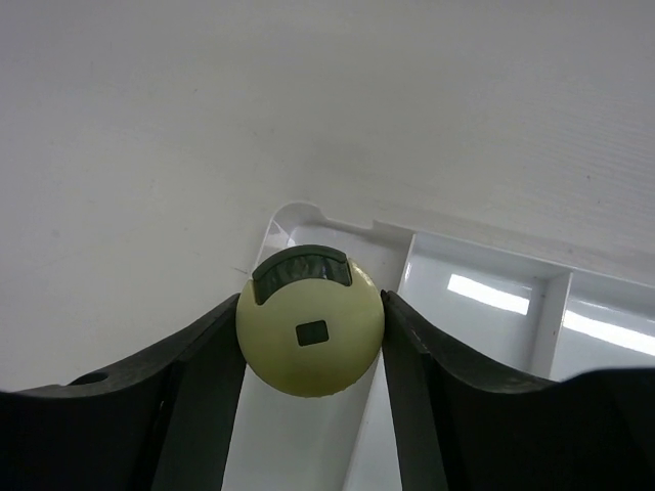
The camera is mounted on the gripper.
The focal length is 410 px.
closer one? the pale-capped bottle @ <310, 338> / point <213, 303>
the pale-capped bottle @ <310, 338>
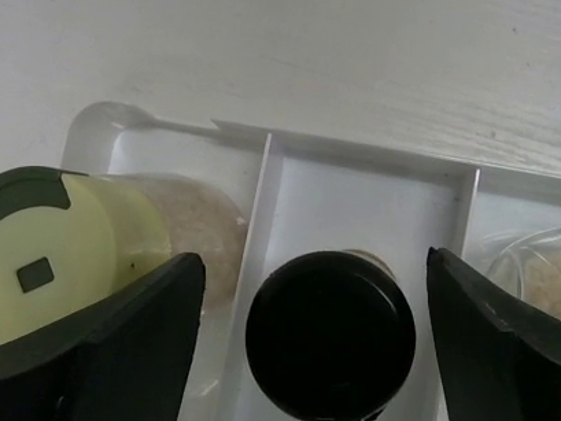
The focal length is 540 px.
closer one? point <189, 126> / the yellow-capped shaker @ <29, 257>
the yellow-capped shaker @ <29, 257>
